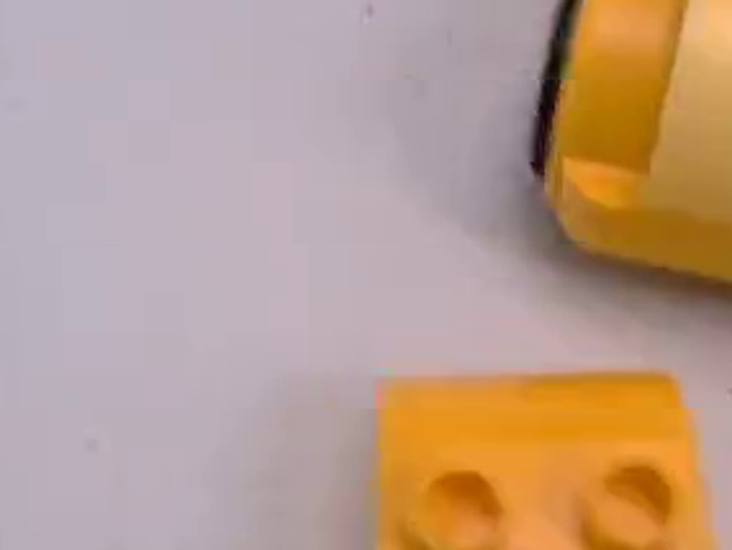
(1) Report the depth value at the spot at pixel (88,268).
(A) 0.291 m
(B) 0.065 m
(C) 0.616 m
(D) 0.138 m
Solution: D
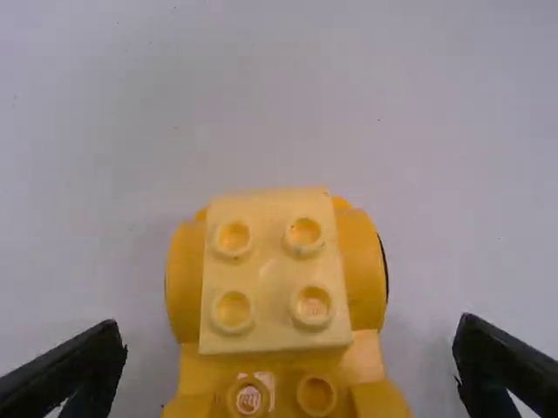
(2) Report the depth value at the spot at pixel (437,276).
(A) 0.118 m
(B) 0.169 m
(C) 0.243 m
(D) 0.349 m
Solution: A
